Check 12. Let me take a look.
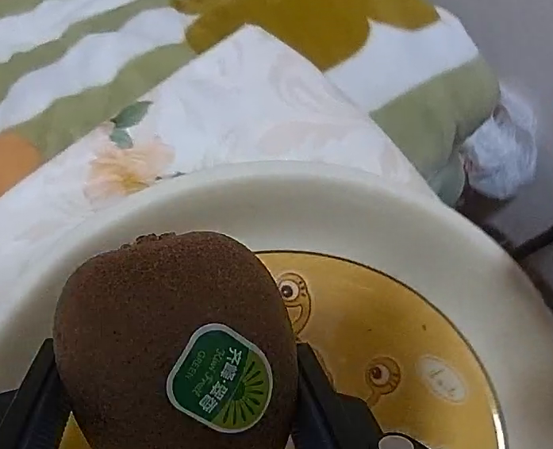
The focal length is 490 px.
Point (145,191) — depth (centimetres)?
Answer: 13.7
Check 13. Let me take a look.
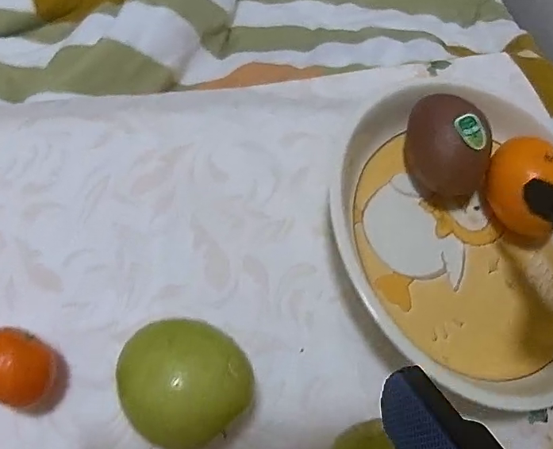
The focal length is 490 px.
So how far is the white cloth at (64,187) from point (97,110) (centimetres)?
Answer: 6.1
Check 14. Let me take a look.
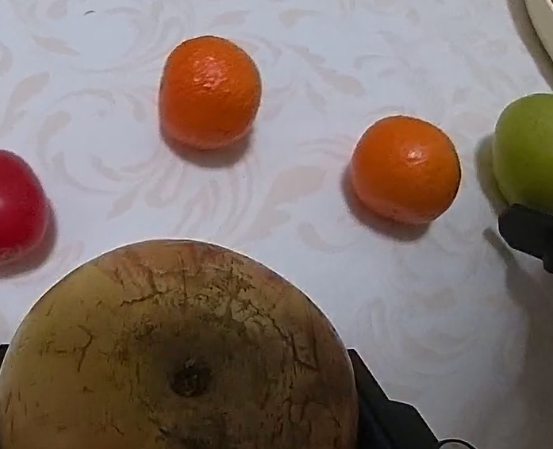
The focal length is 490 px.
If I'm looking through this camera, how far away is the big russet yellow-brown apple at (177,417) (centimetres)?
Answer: 7.0
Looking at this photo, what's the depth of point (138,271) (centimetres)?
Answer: 8.5
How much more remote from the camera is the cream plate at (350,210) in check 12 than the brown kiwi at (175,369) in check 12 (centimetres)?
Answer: 7.5
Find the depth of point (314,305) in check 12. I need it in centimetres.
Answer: 16.2
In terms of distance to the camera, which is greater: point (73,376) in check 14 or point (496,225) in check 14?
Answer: point (496,225) in check 14
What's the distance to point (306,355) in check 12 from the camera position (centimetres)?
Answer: 10.4
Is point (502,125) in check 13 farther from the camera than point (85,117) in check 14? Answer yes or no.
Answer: Yes.
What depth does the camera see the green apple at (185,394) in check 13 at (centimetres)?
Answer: 16.5
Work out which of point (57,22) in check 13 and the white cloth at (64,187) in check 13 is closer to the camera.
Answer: white cloth at (64,187) in check 13
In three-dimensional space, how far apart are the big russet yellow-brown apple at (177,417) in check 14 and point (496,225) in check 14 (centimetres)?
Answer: 16.0
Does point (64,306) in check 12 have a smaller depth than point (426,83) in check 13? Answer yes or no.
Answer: Yes.
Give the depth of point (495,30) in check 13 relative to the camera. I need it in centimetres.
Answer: 67.3
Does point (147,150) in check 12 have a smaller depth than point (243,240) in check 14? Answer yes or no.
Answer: No.
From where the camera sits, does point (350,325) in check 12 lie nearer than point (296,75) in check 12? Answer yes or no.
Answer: Yes.
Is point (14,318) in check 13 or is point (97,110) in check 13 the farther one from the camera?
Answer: point (97,110) in check 13
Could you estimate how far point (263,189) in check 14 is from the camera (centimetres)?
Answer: 16.2
